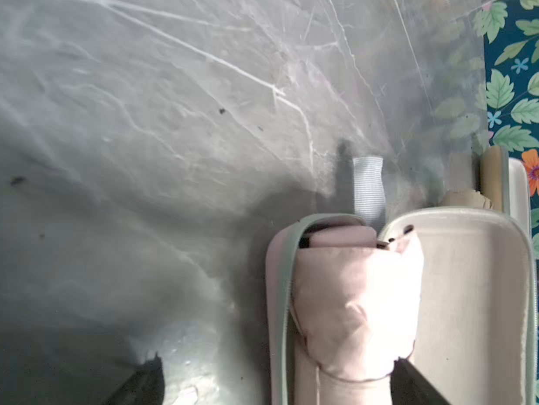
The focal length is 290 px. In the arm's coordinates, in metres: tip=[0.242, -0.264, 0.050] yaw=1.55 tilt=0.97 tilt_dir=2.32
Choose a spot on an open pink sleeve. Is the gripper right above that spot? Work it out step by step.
Open pink sleeve: at (279, 306)
Going straight down, the gripper lands at: (216, 347)
Error right in the picture ≈ 0.014 m
Error up in the picture ≈ 0.016 m
Picture right, in the arm's axes = (cos(yaw), sin(yaw)) = (cos(1.55), sin(1.55)) = (0.021, 1.000)
Picture up, in the arm's axes = (-sin(yaw), cos(yaw)) = (-1.000, 0.021)
Move = error right × picture right + error up × picture up = 0.014 × (0.021, 1.000) + 0.016 × (-1.000, 0.021) = (-0.016, 0.014) m
Target = tip + move = (0.242, -0.264) + (-0.016, 0.014) = (0.226, -0.250) m
Length of the move = √((-0.016)² + 0.014²) = 0.021 m
Lined up (within 0.02 m)? 0.021 ≥ 0.02, so no
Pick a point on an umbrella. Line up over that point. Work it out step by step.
Umbrella: at (357, 306)
Going straight down, the gripper lands at: (216, 347)
Error right in the picture ≈ 0.032 m
Error up in the picture ≈ 0.017 m
Picture right, in the arm's axes = (cos(yaw), sin(yaw)) = (cos(1.55), sin(1.55)) = (0.021, 1.000)
Picture up, in the arm's axes = (-sin(yaw), cos(yaw)) = (-1.000, 0.021)
Move = error right × picture right + error up × picture up = 0.032 × (0.021, 1.000) + 0.017 × (-1.000, 0.021) = (-0.016, 0.032) m
Target = tip + move = (0.242, -0.264) + (-0.016, 0.032) = (0.226, -0.232) m
Length of the move = √((-0.016)² + 0.032²) = 0.036 m
Lined up before moving (within 0.02 m)? 0.036 ≥ 0.02, so no
